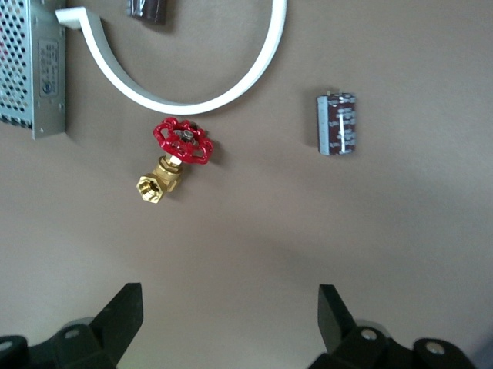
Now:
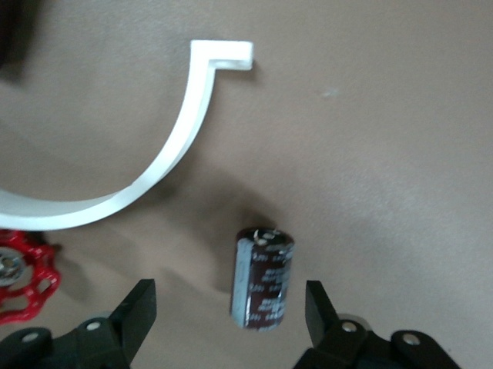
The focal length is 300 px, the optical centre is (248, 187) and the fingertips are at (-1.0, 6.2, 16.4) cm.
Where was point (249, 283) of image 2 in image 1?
[328, 123]
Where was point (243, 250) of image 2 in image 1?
[321, 102]
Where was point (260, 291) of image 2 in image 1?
[336, 125]
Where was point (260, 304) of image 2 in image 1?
[337, 134]
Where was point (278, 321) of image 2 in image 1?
[352, 148]
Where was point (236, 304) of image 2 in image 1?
[322, 141]
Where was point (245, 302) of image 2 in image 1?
[328, 136]
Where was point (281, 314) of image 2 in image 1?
[354, 143]
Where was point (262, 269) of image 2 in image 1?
[335, 109]
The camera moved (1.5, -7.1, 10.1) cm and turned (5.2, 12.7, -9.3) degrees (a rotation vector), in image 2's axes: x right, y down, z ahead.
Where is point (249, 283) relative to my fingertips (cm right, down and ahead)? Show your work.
In image 1: (328, 123)
Lens distortion: small
Corrected for the turn = (328, 123) rotated by (-5.2, -12.7, 9.3) degrees = (266, 161)
Disparity in y = 161 − 283 = -122 px
Pixels from centre = 161 − 187 = -26 px
Depth = (focal length × move down − pixels from centre × move ahead) / disparity = (300 × (-7.1) − (-26) × 10.1) / (-122) = (-2130 − (-262.6)) / (-122) = -1867.4 / (-122) = 15.3 cm
Right of the camera = (x − centre x) × depth / focal length = (249 − 248) × 15.3 / 300 = 0.1 cm
Down from the camera = (y − centre y) × depth / focal length = (283 − 187) × 15.3 / 300 = 4.9 cm
Offset = (right, down, depth) − fingertips = (0.1, 4.9, 15.3) − (-1.0, 6.2, 16.4) = (1.1, -1.3, -1.1) cm
Between the fingers? maybe
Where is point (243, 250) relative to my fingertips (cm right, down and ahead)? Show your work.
In image 1: (321, 102)
Lens distortion: small
Corrected for the turn = (321, 102) rotated by (-5.2, -12.7, 9.3) degrees = (262, 140)
Disparity in y = 140 − 250 = -110 px
Pixels from centre = 140 − 187 = -47 px
Depth = (focal length × move down − pixels from centre × move ahead) / disparity = (300 × (-7.1) − (-47) × 10.1) / (-110) = (-2130 − (-474.7)) / (-110) = -1655.3 / (-110) = 15.0 cm
Right of the camera = (x − centre x) × depth / focal length = (243 − 248) × 15.0 / 300 = -0.2 cm
Down from the camera = (y − centre y) × depth / focal length = (250 − 187) × 15.0 / 300 = 3.1 cm
Offset = (right, down, depth) − fingertips = (-0.2, 3.1, 15.0) − (-1.0, 6.2, 16.4) = (0.8, -3.1, -1.4) cm
Between the fingers? no
